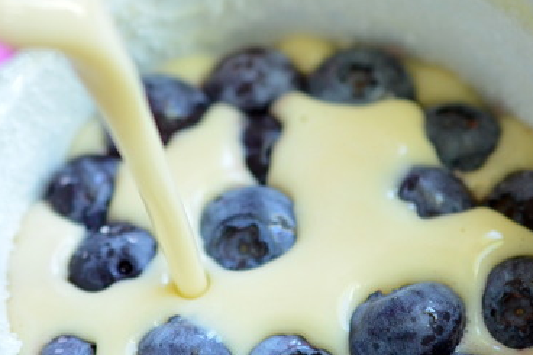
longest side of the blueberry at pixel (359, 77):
1.5 centimeters.
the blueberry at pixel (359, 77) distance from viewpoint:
28.0 centimeters.
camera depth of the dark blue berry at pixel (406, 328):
24.4 centimeters.
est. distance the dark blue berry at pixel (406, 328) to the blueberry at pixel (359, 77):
5.0 centimeters.
